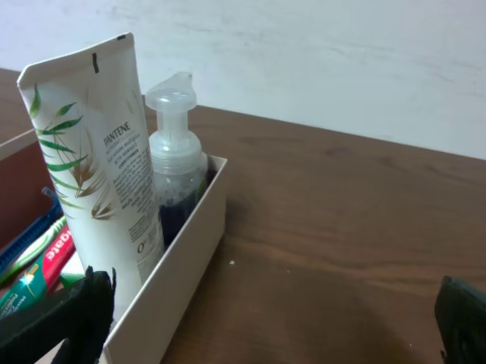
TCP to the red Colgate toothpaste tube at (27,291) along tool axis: 4.8 inches
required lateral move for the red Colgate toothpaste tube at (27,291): Left
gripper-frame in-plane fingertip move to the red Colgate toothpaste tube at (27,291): 7.6 inches to the left, 4.5 inches down
